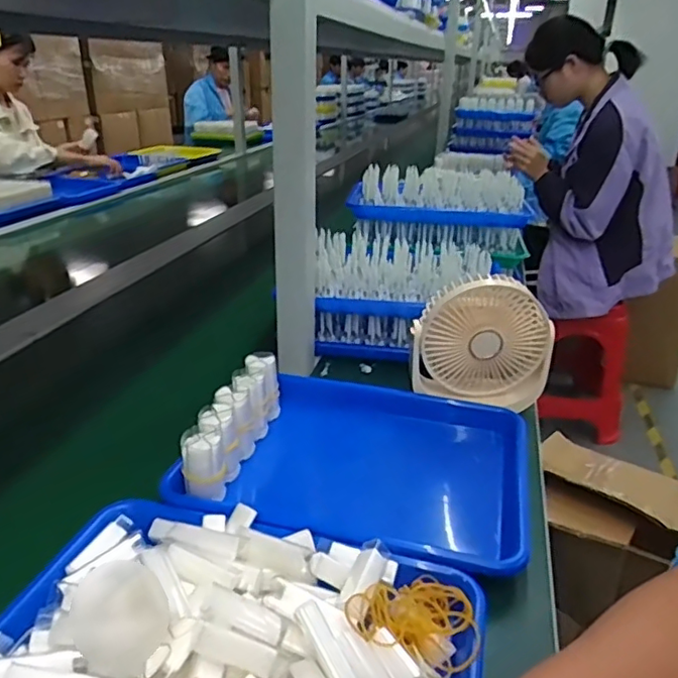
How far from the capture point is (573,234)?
1.541m

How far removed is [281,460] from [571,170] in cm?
119.1

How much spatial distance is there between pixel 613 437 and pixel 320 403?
5.054 feet

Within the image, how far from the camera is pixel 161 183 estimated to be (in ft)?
6.631

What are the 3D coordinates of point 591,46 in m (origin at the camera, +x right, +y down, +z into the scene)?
(0.567, -0.655, 1.315)

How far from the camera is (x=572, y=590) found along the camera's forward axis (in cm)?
65.6

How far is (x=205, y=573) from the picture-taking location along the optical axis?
417 mm

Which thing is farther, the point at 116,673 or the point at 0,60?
the point at 0,60

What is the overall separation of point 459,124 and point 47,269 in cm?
159.7

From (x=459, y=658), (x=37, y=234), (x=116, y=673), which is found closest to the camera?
(x=116, y=673)

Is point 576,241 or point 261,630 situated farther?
point 576,241

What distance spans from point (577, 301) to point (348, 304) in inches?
43.22

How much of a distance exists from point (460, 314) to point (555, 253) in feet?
3.530

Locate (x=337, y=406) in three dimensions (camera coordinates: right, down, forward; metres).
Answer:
(-0.002, 0.080, 0.697)

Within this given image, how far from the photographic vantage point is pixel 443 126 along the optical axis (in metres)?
2.183

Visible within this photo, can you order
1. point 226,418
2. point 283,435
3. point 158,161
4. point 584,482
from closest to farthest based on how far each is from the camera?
point 226,418 < point 283,435 < point 584,482 < point 158,161

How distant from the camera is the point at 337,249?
0.886 m

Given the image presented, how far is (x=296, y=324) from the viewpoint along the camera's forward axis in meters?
0.747

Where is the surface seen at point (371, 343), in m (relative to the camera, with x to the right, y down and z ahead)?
(0.047, 0.006, 0.834)

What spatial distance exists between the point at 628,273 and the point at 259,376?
135.9 cm

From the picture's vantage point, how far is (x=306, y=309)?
74.8 cm

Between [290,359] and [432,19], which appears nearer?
[290,359]

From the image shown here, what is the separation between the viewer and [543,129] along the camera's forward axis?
255.1 cm
